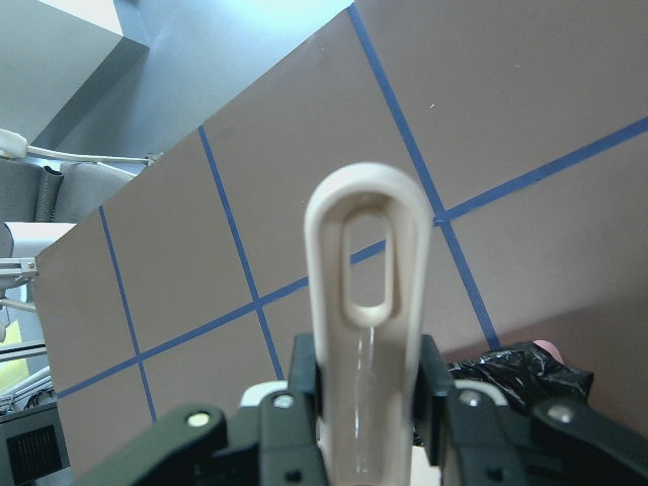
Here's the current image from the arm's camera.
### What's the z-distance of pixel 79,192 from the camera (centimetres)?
Roughly 141.3 centimeters

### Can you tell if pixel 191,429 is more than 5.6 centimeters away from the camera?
Yes

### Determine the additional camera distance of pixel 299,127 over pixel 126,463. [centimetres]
Roughly 42.8 centimeters

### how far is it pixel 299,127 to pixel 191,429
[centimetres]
Roughly 44.9 centimeters

